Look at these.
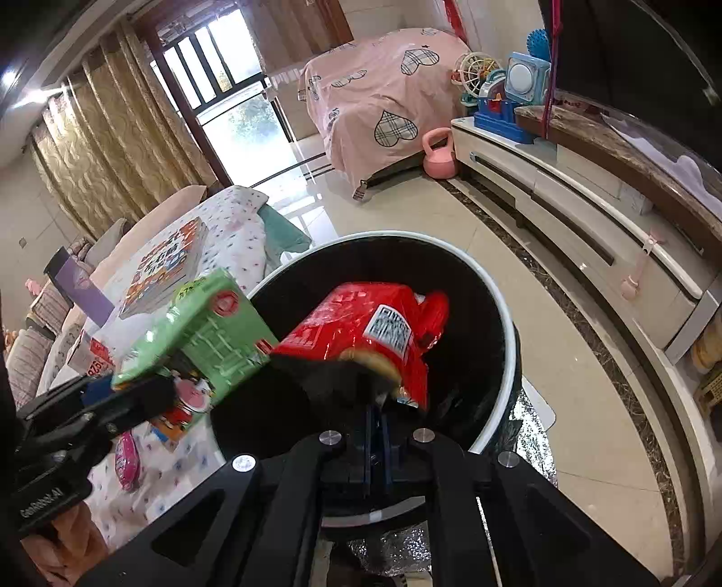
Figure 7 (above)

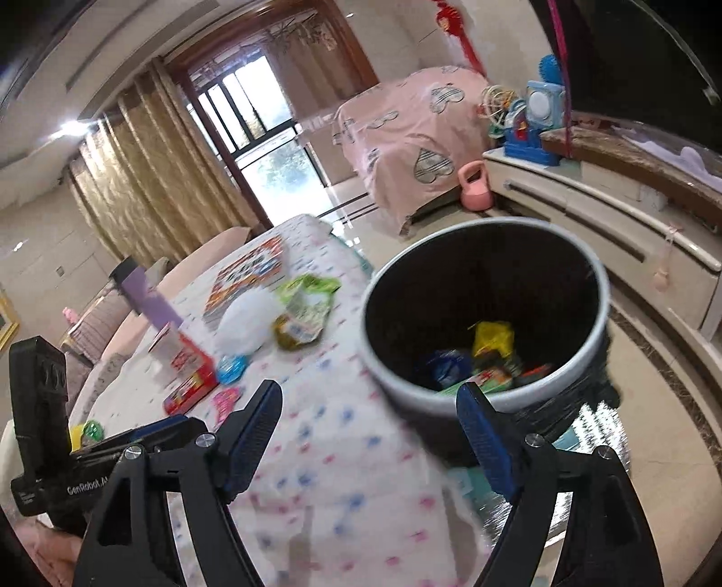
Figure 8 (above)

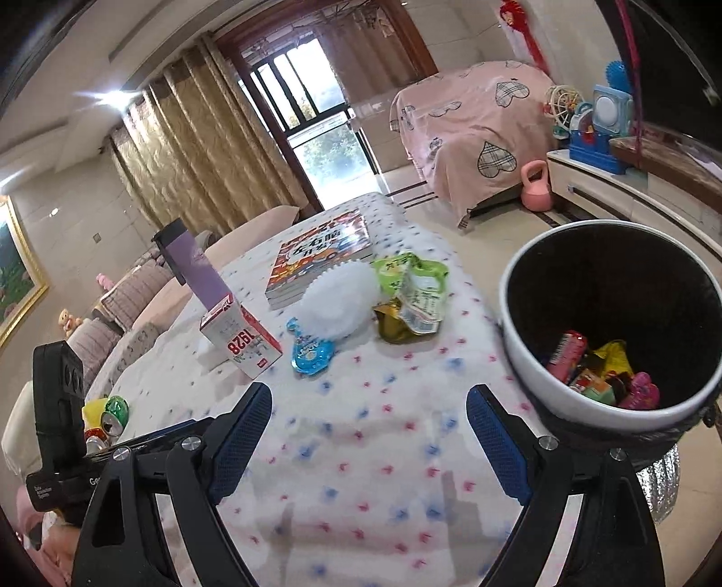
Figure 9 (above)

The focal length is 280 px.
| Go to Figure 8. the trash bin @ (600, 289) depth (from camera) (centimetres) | 13.5 |
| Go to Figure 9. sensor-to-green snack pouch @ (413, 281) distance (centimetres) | 25.3 |
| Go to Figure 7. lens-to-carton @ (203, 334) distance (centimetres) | 11.4 |
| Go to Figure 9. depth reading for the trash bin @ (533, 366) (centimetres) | 13.2 |
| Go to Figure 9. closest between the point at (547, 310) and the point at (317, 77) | point at (547, 310) |
